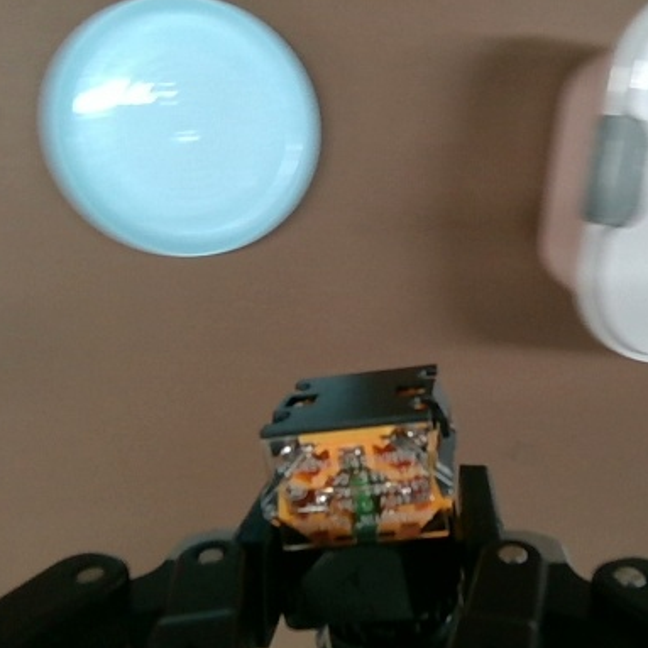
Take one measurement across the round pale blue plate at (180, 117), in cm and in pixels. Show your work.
Actual size: about 19.8 cm
Opposite edges: (39, 126), (318, 126)
Apparent size = 318 - 39 = 279 px
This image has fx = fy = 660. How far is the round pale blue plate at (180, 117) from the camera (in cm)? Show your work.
Depth = focal length * actual size / apparent size = 660 * 19.8 / 279 = 46.8 cm
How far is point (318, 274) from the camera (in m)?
0.529
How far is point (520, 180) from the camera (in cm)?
54.6
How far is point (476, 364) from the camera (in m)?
0.570
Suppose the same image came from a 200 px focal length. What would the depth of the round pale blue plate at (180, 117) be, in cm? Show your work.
Depth = focal length * actual size / apparent size = 200 * 19.8 / 279 = 14.2 cm
